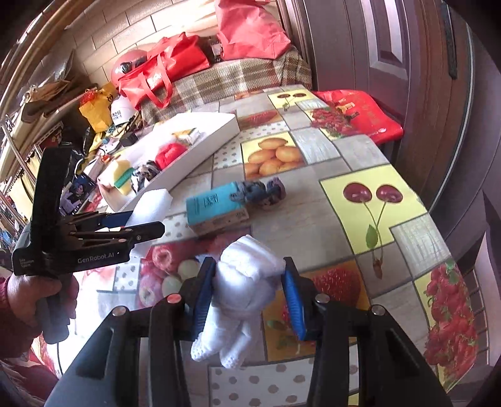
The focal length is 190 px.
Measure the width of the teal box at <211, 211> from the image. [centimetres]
6.2 centimetres

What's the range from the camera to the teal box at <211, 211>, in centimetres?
22.4 centimetres

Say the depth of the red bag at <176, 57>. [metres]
0.510 metres

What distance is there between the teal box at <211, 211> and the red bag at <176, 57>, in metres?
0.684 metres

